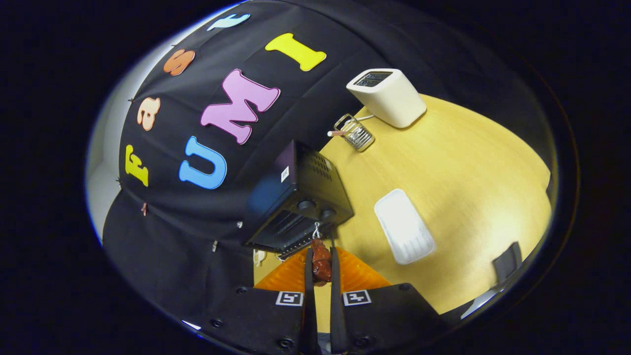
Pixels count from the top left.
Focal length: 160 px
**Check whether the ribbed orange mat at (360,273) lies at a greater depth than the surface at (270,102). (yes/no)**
No.

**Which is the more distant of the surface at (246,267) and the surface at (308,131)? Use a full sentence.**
Between the surface at (308,131) and the surface at (246,267), the one that lies farther from the camera is the surface at (246,267).

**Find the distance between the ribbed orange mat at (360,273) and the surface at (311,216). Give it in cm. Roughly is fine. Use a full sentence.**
The actual distance between the ribbed orange mat at (360,273) and the surface at (311,216) is close to 27 centimeters.

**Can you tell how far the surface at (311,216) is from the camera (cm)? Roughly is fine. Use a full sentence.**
The range from the camera to the surface at (311,216) is 36 centimeters.

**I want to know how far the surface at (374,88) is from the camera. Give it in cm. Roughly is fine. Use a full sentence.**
The distance from the camera to the surface at (374,88) is 30 centimeters.

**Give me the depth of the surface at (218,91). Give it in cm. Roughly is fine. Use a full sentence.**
Judging by eye, the surface at (218,91) is 54 centimeters from the camera.

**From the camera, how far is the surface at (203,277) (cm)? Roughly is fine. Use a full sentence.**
Seen from the camera, the surface at (203,277) lies at a depth of 75 centimeters.

